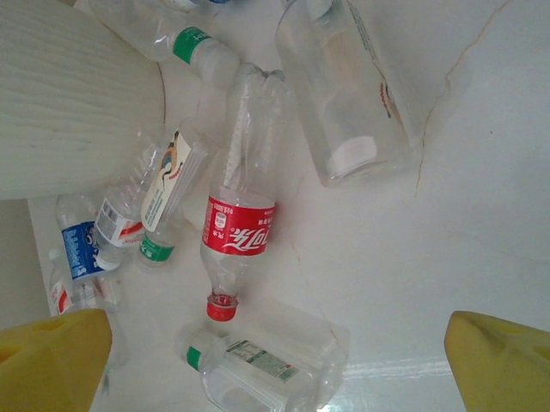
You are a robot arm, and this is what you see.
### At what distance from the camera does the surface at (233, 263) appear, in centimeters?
~30.3 cm

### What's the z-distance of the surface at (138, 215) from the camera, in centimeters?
~40.6 cm

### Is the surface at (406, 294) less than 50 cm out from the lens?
yes

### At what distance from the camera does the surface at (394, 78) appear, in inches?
~10.2 in

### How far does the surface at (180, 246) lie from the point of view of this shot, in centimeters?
~43.0 cm

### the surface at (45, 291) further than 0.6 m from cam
yes

